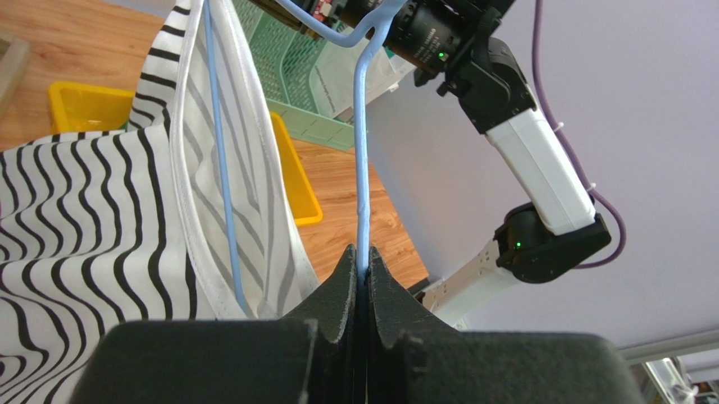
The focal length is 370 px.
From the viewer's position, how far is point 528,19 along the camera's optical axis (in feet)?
2.616

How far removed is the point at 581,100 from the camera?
2.471 ft

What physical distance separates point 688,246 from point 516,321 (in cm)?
37.1

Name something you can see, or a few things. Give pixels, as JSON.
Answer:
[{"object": "hanger", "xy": [362, 168]}]

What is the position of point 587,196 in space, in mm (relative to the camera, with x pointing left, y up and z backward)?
(-250, 10, -406)

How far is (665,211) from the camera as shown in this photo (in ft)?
2.265

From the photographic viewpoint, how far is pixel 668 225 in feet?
2.268

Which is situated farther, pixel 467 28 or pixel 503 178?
pixel 503 178

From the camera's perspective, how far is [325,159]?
35.11 inches

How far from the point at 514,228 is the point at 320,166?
0.502m

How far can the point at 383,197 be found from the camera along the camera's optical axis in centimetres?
99.2

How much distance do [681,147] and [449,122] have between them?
18.18 inches

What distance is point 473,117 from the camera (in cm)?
35.2

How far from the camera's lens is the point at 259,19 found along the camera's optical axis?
0.721 m

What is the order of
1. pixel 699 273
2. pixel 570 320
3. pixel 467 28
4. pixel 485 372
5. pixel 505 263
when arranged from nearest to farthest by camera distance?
pixel 485 372, pixel 467 28, pixel 505 263, pixel 699 273, pixel 570 320

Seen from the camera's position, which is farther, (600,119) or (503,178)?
(503,178)

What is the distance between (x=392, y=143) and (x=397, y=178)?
98 mm

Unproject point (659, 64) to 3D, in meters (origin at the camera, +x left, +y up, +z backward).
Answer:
(-0.553, 0.266, -0.677)
